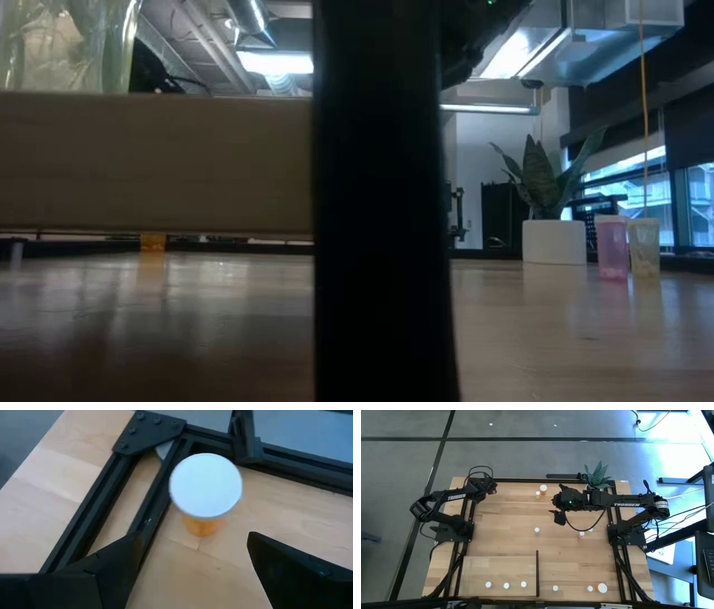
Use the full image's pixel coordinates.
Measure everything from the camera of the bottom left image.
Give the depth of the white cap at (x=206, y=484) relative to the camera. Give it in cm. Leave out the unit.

11

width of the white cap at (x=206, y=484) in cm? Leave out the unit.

5

